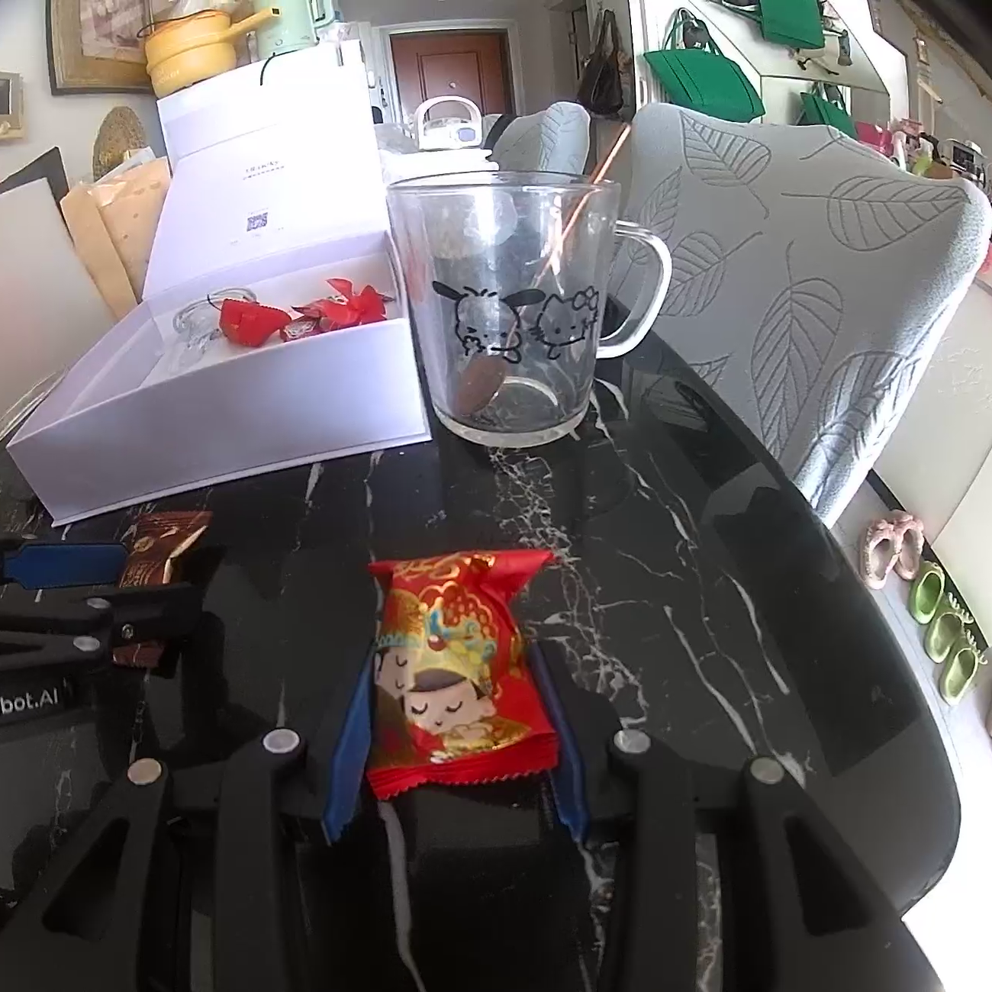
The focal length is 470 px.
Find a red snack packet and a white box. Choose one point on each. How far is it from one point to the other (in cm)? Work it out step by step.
Red snack packet: pixel (457, 700), depth ≈ 9.5 cm
White box: pixel (127, 432), depth ≈ 17.3 cm
Difference across the image ≈ 17.0 cm
Depth difference = 17.3 - 9.5 = 7.8 cm
Total distance = √(difference across the image² + depth difference²) = √(17.0² + 7.8²) = 18.7 cm
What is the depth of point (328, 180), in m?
0.320
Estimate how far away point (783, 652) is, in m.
0.121
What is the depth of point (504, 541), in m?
0.164
